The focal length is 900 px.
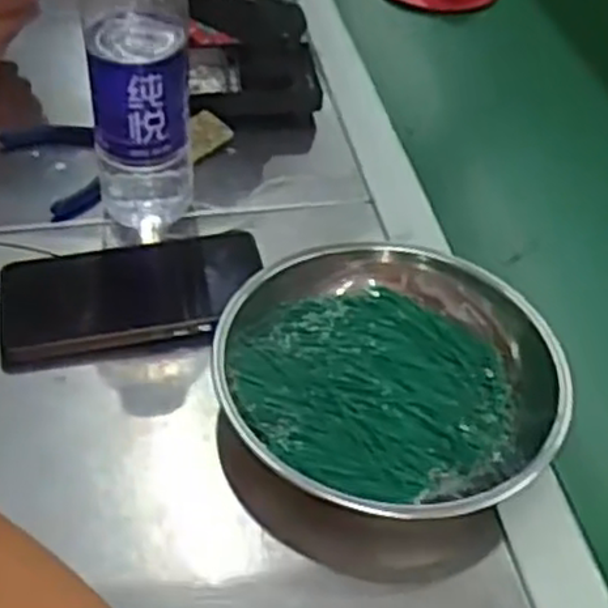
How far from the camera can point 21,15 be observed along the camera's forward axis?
734 mm

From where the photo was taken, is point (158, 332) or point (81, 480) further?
point (158, 332)

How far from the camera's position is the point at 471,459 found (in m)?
0.488

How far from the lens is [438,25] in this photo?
2.895 ft

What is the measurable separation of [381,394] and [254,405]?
0.232ft

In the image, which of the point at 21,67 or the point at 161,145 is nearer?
the point at 161,145

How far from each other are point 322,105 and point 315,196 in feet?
0.382

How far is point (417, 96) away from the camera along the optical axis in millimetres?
966

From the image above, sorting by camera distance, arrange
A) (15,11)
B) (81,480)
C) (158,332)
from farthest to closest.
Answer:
(15,11)
(158,332)
(81,480)

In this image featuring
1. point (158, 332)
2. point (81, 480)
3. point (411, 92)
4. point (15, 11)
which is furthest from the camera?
point (411, 92)

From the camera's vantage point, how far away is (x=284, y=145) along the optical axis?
28.99 inches

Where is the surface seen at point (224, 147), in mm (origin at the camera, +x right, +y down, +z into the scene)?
(-61, -121, 682)

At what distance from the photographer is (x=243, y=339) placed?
20.54 inches

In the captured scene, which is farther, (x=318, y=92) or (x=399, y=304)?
(x=318, y=92)

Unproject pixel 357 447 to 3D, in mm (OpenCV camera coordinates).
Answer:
(28, 76, 479)

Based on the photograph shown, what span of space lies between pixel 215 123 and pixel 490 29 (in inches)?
13.36

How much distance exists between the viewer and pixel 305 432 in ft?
1.560

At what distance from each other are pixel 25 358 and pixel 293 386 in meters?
0.163

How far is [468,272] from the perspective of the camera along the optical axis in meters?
0.543

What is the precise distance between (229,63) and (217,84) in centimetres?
3.3

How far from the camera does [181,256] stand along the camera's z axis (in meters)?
0.582

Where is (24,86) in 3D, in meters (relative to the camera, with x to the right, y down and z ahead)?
(-0.253, -0.196, 0.791)

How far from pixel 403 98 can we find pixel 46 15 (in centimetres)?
40.7
